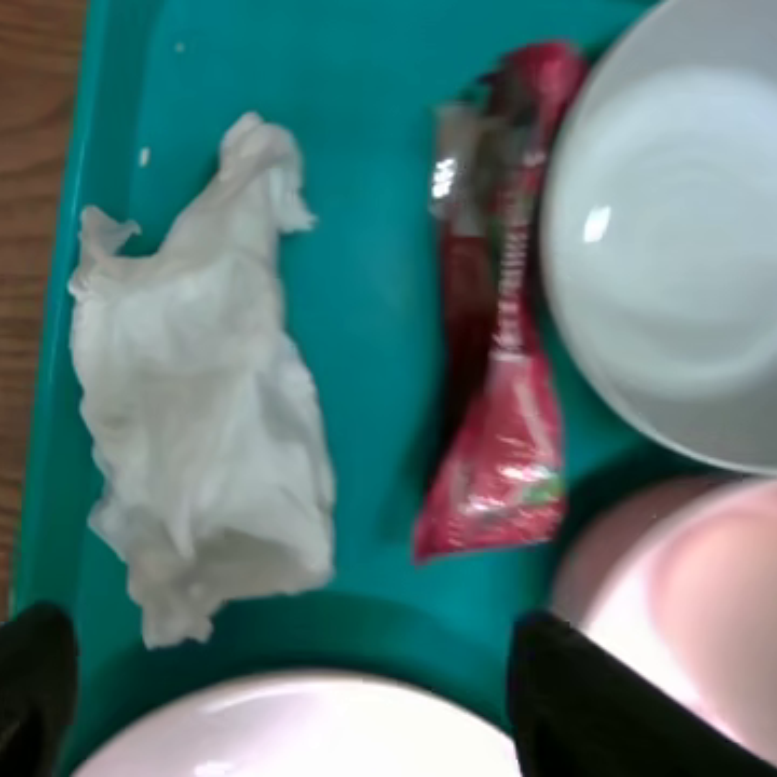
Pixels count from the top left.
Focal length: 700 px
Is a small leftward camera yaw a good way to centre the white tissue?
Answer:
yes
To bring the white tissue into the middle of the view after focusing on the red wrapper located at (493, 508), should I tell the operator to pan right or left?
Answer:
left
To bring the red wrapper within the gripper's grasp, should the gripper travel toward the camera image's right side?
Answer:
yes
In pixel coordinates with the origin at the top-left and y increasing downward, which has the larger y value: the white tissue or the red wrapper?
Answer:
the red wrapper
